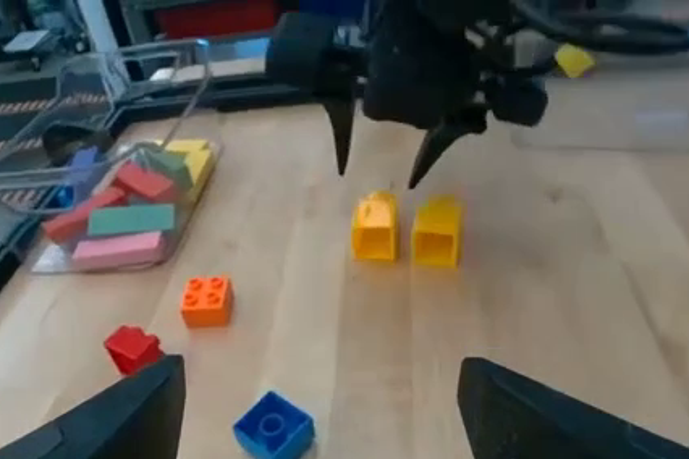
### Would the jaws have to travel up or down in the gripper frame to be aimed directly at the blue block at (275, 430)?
down

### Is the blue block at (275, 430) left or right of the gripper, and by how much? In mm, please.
left 12 millimetres

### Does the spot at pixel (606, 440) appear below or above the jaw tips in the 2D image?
below

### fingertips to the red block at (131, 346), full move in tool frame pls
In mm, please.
left 103 millimetres, down 88 millimetres, forward 204 millimetres

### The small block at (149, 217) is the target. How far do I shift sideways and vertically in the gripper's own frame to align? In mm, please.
left 121 millimetres, down 35 millimetres

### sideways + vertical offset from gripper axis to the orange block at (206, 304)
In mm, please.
left 61 millimetres, down 76 millimetres

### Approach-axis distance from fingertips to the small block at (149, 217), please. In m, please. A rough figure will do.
0.35 metres

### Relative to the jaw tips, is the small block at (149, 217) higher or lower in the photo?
higher

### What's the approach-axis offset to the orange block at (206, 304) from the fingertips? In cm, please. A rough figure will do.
25 centimetres

